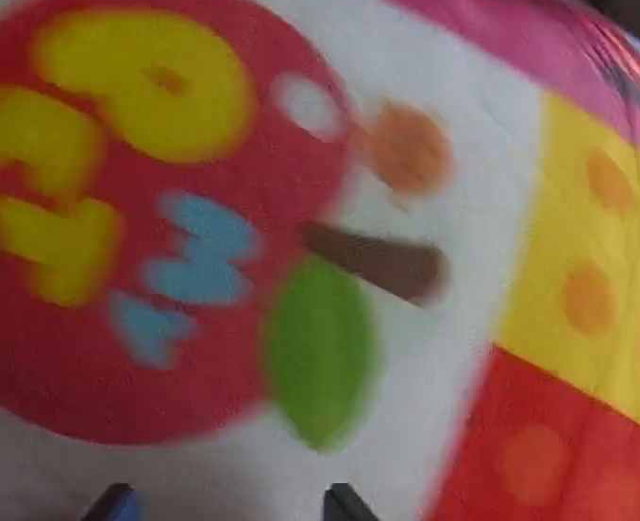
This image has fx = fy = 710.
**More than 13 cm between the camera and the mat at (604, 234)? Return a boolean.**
True

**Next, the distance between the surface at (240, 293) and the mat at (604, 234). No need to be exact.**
12 cm

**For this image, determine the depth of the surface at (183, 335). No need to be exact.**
17 cm

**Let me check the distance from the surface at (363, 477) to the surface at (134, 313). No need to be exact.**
7 cm

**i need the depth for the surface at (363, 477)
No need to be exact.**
17 cm

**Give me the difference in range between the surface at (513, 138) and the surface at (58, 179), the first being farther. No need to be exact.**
5 cm

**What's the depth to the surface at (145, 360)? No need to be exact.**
16 cm

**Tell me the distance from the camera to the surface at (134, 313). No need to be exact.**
16 cm

